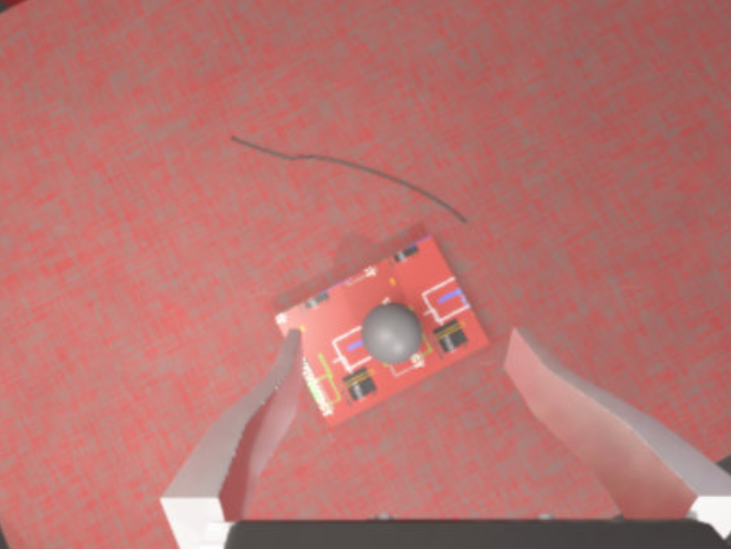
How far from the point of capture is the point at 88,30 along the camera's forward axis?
444 mm

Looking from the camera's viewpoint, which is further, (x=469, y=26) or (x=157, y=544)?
(x=469, y=26)

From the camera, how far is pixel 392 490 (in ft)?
1.310

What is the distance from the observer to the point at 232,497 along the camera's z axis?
0.083 m

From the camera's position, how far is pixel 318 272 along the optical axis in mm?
422

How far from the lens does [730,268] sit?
43.6 cm

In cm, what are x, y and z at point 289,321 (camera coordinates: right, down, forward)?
(-9.2, 5.6, 39.7)

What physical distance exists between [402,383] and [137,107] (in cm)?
48.8

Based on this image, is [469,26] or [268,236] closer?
[268,236]

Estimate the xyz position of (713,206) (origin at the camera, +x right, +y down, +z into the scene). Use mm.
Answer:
(428, -82, 443)

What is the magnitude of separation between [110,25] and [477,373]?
2.161 feet

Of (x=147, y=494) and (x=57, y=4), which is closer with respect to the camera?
(x=147, y=494)

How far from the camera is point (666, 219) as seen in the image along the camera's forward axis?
440mm

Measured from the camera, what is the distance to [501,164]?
1.448 feet

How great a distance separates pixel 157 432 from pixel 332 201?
35.8 cm

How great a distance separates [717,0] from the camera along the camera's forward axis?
0.469 metres

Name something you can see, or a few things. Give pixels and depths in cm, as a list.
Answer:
- book [343,312]: 40.0 cm
- ball [392,334]: 33.3 cm

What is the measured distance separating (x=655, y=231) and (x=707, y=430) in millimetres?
244
